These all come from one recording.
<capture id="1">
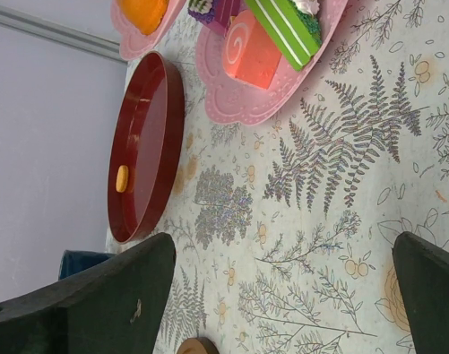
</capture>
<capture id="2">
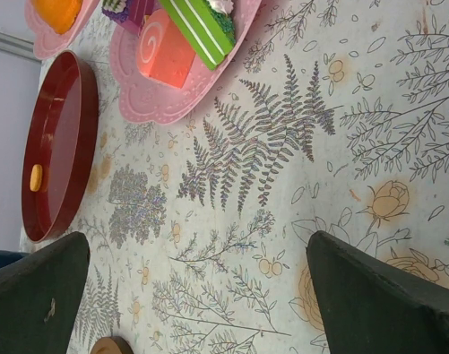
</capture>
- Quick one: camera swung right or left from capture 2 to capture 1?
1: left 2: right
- 1: left
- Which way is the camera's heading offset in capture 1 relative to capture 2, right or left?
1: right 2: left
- 2: left
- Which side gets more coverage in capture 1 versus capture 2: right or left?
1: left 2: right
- 1: left
